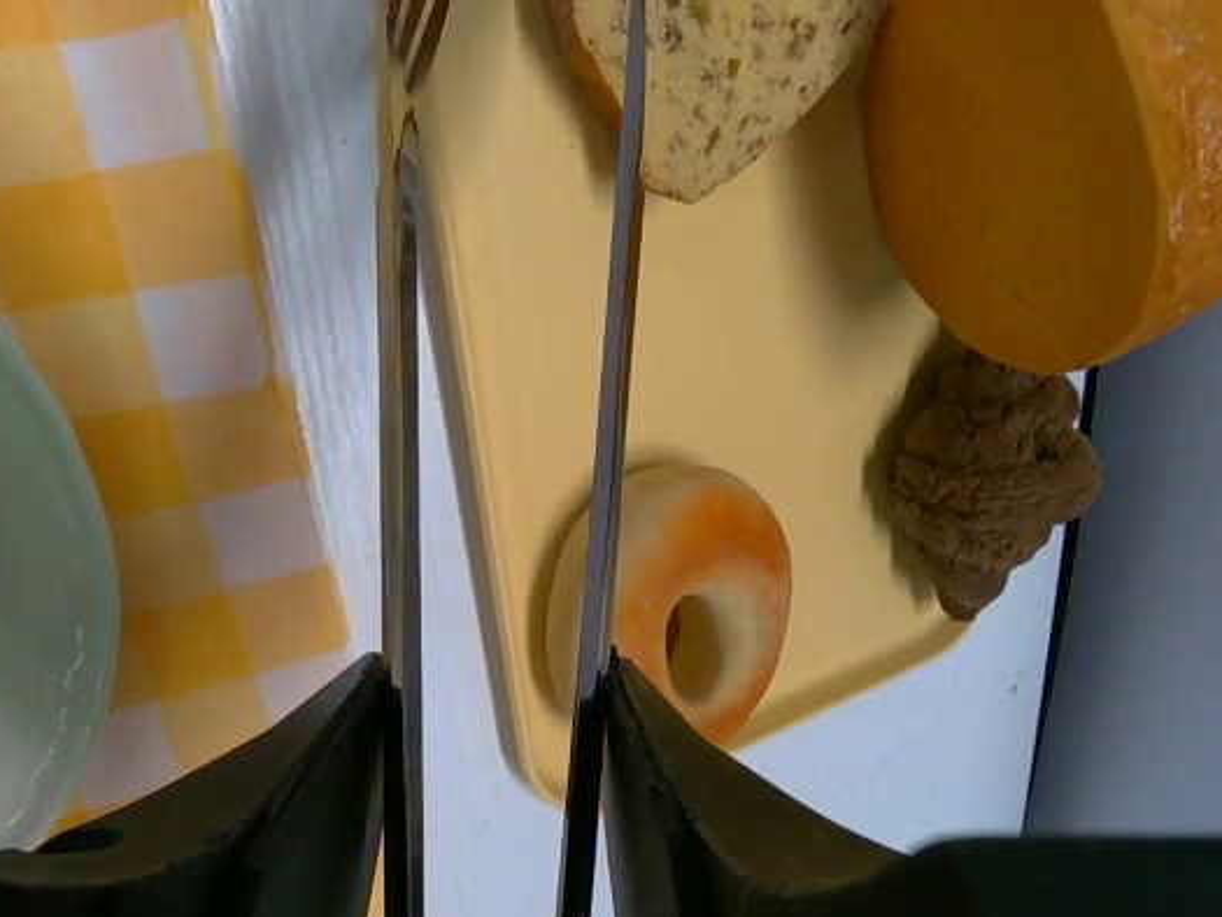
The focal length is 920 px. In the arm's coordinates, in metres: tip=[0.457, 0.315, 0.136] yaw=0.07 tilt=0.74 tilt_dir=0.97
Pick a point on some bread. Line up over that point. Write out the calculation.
Bread: at (736, 68)
Spot straight below the gripper: (318, 526)
Error right in the image ≈ 0.111 m
Error up in the image ≈ 0.112 m
Image right, in the arm's axes = (cos(yaw), sin(yaw)) = (cos(0.07), sin(0.07)) = (0.998, 0.070)
Image up, in the arm's axes = (-sin(yaw), cos(yaw)) = (-0.070, 0.998)
Move = error right × image right + error up × image up = 0.111 × (0.998, 0.070) + 0.112 × (-0.070, 0.998) = (0.103, 0.120) m
Target = tip + move = (0.457, 0.315) + (0.103, 0.120) = (0.560, 0.435) m
Length of the move = √(0.103² + 0.120²) = 0.158 m
Already lined up (within 0.02 m)? 0.158 ≥ 0.02, so no
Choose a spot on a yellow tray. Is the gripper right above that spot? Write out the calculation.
Yellow tray: at (783, 336)
Spot straight below the gripper: (318, 526)
Error right in the image ≈ 0.160 m
Error up in the image ≈ 0.041 m
Image right, in the arm's axes = (cos(yaw), sin(yaw)) = (cos(0.07), sin(0.07)) = (0.998, 0.070)
Image up, in the arm's axes = (-sin(yaw), cos(yaw)) = (-0.070, 0.998)
Move = error right × image right + error up × image up = 0.160 × (0.998, 0.070) + 0.041 × (-0.070, 0.998) = (0.157, 0.052) m
Target = tip + move = (0.457, 0.315) + (0.157, 0.052) = (0.614, 0.367) m
Length of the move = √(0.157² + 0.052²) = 0.165 m
Lined up (within 0.02 m)? 0.165 ≥ 0.02, so no
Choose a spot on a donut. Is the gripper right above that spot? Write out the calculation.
Donut: at (701, 606)
Spot straight below the gripper: (318, 526)
Error right in the image ≈ 0.110 m
Error up in the image ≈ -0.035 m
Image right, in the arm's axes = (cos(yaw), sin(yaw)) = (cos(0.07), sin(0.07)) = (0.998, 0.070)
Image up, in the arm's axes = (-sin(yaw), cos(yaw)) = (-0.070, 0.998)
Move = error right × image right + error up × image up = 0.110 × (0.998, 0.070) + (-0.035) × (-0.070, 0.998) = (0.112, -0.027) m
Target = tip + move = (0.457, 0.315) + (0.112, -0.027) = (0.569, 0.288) m
Length of the move = √(0.112² + (-0.027)²) = 0.115 m
Lined up (within 0.02 m)? 0.115 ≥ 0.02, so no
